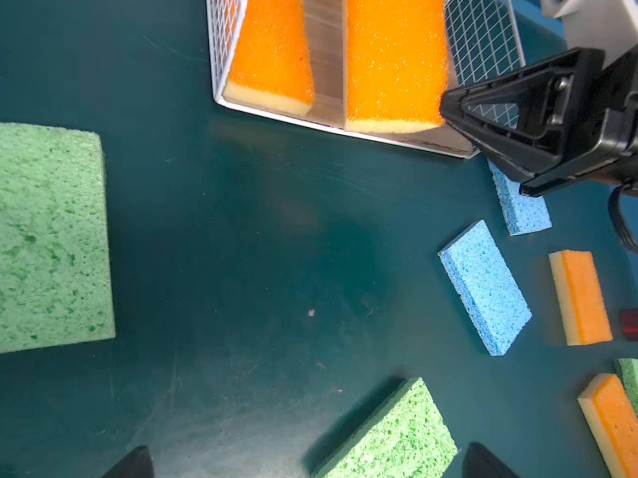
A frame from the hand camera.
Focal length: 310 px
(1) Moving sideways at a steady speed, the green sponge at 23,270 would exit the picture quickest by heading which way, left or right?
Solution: Left.
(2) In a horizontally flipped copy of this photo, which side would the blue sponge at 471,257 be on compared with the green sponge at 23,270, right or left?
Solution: Left.
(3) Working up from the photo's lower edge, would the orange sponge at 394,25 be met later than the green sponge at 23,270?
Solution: Yes.
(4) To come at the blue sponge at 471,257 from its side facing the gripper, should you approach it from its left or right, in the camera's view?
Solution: Left.
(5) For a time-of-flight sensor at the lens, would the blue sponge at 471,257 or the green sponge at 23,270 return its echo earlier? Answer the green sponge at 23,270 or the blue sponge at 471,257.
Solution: The green sponge.
